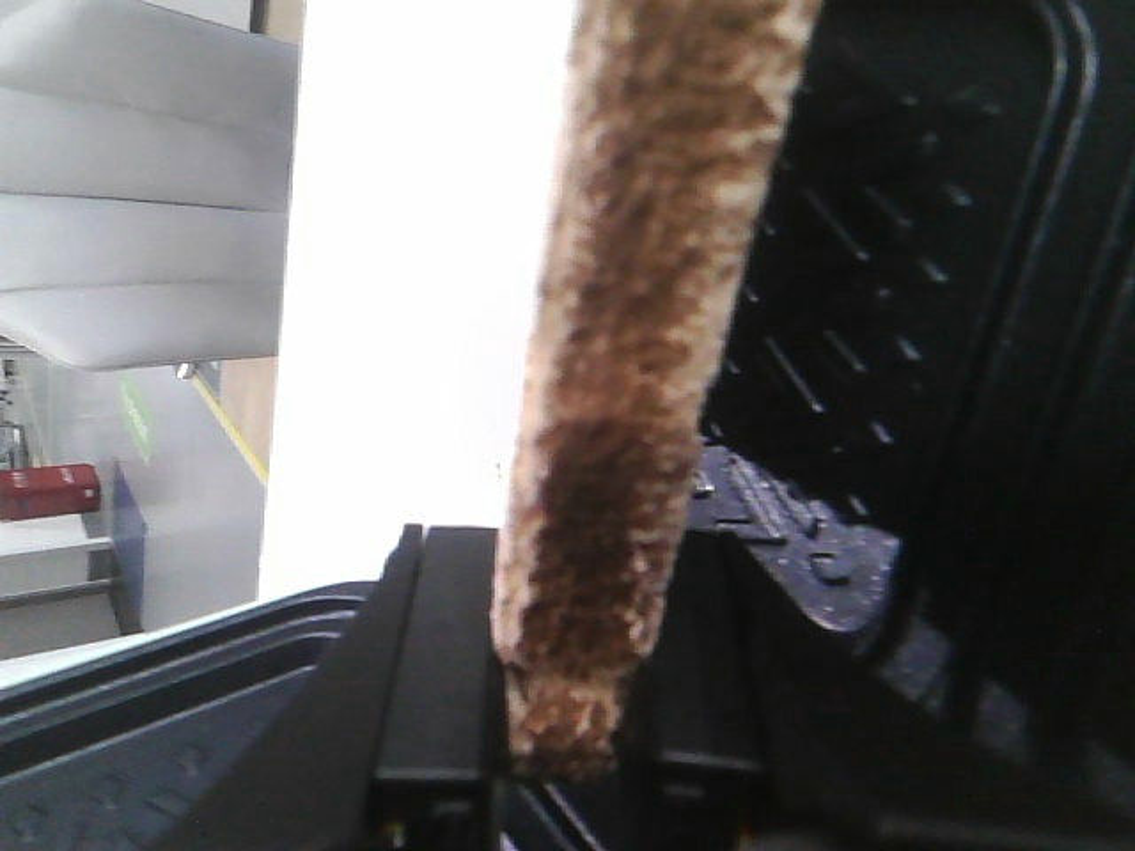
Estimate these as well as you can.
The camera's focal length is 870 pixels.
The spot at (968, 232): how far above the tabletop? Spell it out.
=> two inches
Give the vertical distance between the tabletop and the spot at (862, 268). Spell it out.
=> two inches
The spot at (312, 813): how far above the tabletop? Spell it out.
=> six inches
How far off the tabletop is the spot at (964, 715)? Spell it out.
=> two inches
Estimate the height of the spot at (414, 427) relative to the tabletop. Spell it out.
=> zero inches
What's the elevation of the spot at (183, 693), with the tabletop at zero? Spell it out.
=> five inches
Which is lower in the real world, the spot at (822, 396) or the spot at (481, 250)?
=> the spot at (481, 250)
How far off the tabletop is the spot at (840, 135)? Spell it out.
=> two inches
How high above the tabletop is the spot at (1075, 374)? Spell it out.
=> two inches
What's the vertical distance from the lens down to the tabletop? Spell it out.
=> seven inches
